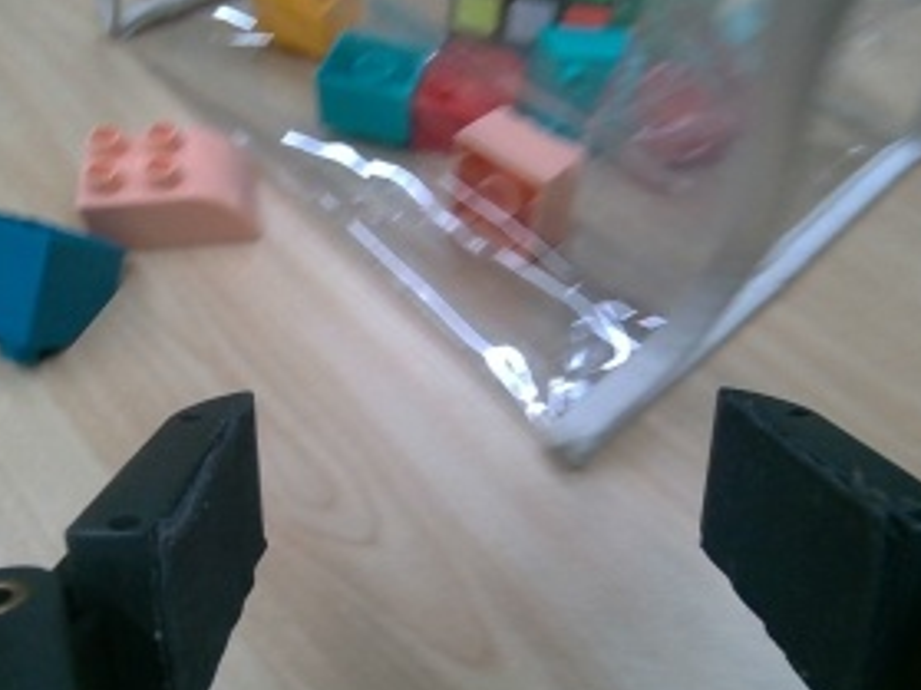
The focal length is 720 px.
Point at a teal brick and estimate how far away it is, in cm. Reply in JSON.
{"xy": [21, 285], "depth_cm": 17.3}
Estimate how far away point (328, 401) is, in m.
0.186
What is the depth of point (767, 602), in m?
0.088
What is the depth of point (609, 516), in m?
0.172
